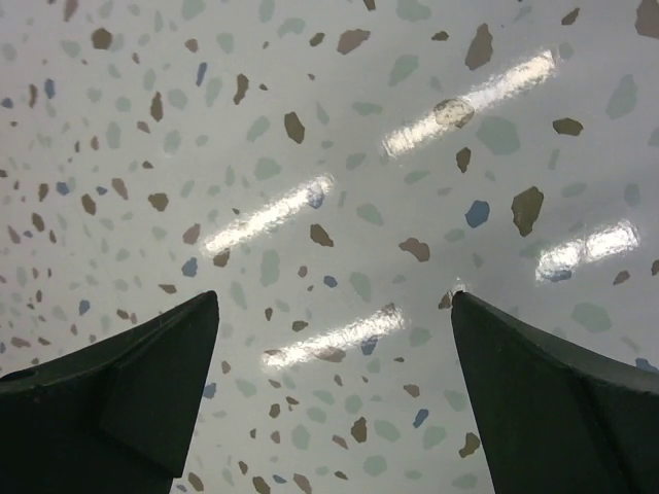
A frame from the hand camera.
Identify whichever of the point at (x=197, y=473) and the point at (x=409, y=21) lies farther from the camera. The point at (x=197, y=473).
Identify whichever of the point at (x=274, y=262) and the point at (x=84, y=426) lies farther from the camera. The point at (x=274, y=262).
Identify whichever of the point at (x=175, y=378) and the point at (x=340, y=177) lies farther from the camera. The point at (x=340, y=177).
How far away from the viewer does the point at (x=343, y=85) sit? Approx. 24.1 centimeters.
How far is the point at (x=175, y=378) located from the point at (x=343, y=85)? Approx. 19.4 centimeters.
